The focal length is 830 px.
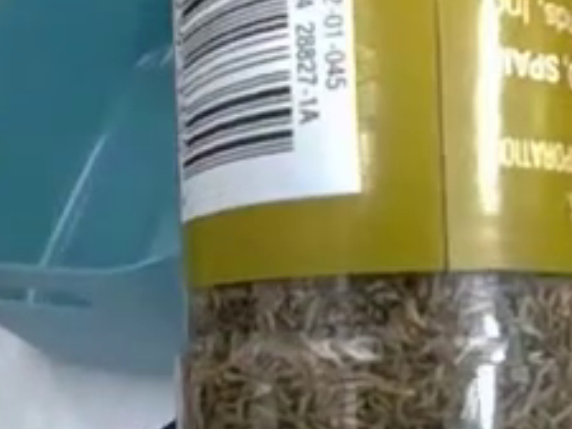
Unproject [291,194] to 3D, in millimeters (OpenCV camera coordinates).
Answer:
(1, -2, 78)

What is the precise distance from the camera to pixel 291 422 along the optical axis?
0.073m

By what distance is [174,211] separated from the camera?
0.487 metres

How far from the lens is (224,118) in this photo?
84 mm

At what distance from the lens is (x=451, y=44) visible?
7.8cm

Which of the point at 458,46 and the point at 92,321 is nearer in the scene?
the point at 458,46

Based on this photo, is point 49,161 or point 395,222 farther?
point 49,161

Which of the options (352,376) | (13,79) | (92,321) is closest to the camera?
(352,376)

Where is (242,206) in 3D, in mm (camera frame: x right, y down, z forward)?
(-4, -1, 81)

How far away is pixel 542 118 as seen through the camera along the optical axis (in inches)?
3.20

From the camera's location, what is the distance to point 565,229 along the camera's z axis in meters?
0.081

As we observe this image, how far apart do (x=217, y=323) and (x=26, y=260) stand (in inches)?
16.14

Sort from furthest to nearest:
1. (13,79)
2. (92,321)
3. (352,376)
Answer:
(13,79)
(92,321)
(352,376)

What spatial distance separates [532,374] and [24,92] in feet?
1.495

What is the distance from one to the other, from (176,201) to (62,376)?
121 mm

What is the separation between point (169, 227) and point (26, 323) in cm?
12.4

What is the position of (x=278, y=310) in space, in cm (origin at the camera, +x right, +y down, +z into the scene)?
(-0.1, 0.9, 7.7)

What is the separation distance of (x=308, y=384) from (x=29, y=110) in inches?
17.59

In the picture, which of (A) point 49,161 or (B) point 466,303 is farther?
(A) point 49,161

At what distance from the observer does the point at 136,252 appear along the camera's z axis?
18.72 inches

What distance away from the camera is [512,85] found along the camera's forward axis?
80 mm

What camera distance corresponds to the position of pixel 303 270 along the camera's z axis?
76 millimetres
